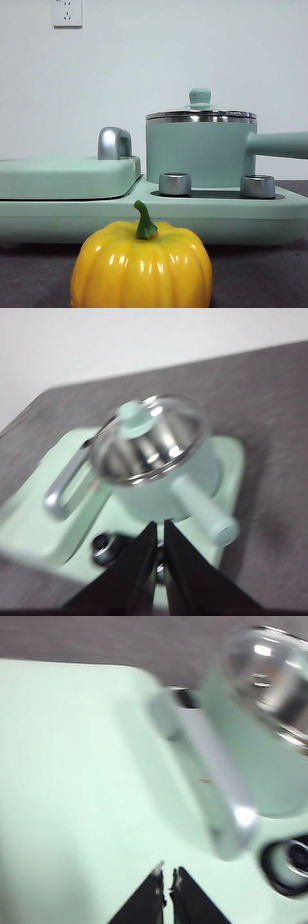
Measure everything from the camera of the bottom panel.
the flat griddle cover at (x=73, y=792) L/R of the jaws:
left
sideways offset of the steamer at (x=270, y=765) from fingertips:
right by 7.9 cm
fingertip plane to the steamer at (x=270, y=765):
20.0 cm
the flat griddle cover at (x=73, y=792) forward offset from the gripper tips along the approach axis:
14.0 cm
